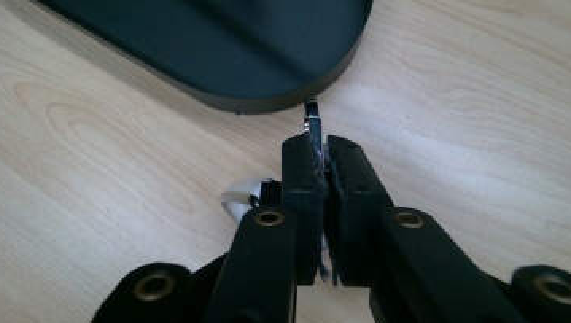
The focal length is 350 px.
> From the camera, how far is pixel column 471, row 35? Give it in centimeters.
Roughly 22.9 centimeters from the viewpoint.
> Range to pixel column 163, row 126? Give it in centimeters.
22.7 centimeters or so.
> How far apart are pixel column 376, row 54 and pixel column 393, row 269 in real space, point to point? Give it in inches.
Close to 7.5 inches.
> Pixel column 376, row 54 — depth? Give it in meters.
The camera is 0.229 meters from pixel column 376, row 54.
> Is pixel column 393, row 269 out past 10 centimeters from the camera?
no
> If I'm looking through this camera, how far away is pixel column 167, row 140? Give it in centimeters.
The depth is 22.6 centimeters.
